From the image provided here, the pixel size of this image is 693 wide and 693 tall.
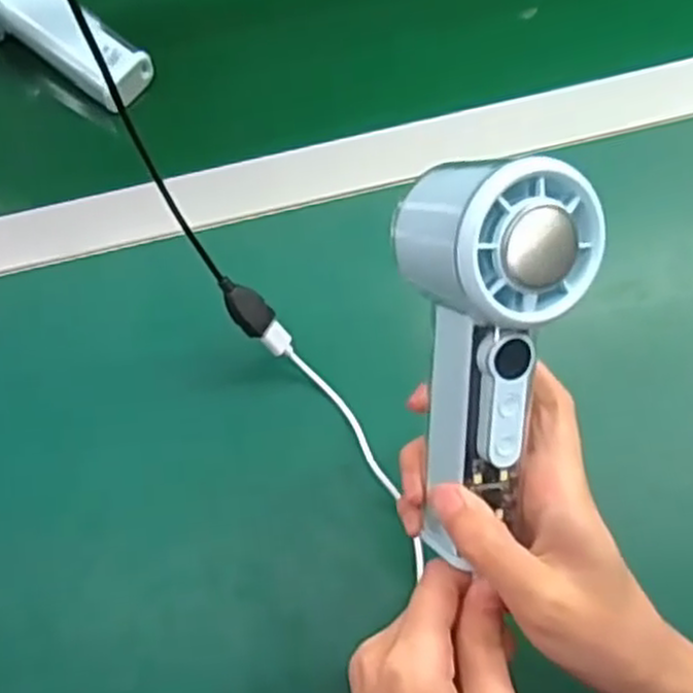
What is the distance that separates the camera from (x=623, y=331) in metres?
0.45

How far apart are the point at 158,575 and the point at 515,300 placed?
240 millimetres

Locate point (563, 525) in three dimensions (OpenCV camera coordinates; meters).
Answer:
(0.077, 0.064, 0.290)

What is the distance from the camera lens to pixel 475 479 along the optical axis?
0.30 metres

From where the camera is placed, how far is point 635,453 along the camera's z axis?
16.95 inches

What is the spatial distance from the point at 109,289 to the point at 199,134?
493 millimetres

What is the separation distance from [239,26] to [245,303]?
0.57 meters

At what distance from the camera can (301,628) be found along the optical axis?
388 millimetres

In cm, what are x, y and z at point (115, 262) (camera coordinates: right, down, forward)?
(-14.0, -5.1, 46.1)

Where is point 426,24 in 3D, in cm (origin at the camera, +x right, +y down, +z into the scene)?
(8.7, -36.1, 88.7)

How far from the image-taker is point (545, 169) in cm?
26.9

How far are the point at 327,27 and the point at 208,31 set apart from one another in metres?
0.14

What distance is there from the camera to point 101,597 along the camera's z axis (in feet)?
1.30

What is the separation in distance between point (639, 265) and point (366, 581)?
0.772ft

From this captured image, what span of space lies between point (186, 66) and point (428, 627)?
73.1cm

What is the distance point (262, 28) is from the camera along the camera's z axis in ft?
2.84

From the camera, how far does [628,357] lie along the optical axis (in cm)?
44.5

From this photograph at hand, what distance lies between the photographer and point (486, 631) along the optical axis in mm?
302

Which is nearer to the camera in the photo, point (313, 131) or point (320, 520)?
point (320, 520)
